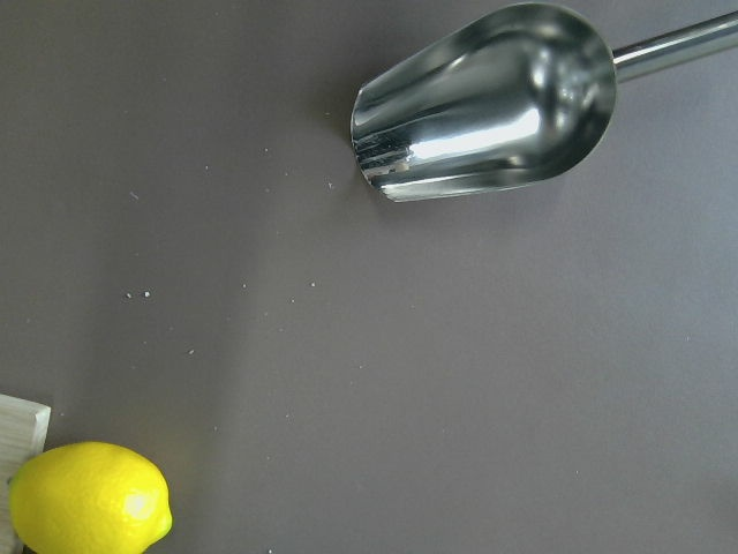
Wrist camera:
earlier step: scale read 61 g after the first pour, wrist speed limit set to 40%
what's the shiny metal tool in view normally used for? It's a scoop, normally used for picking up and moving loose dry stuff like flour, grain or ice.
How far does the point at <258, 315> lie from the point of view of this shot, in inches? Leave out the unit. 13.3
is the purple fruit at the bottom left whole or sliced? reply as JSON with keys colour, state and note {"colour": "yellow", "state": "looks whole", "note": "the fruit is yellow, not purple"}
The point at <543, 152> — depth, in inches? Leave out the unit. 12.3
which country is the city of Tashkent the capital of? Tashkent is the capital of Uzbekistan.
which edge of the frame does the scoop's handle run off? The handle runs off the right edge.
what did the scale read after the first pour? 61 g
Estimate depth: the metal scoop located at <489, 103>. Report lengths in inches. Leave out the unit. 12.2
The point at <340, 301> is how far from the camera, in inches? Leave out the unit. 13.4
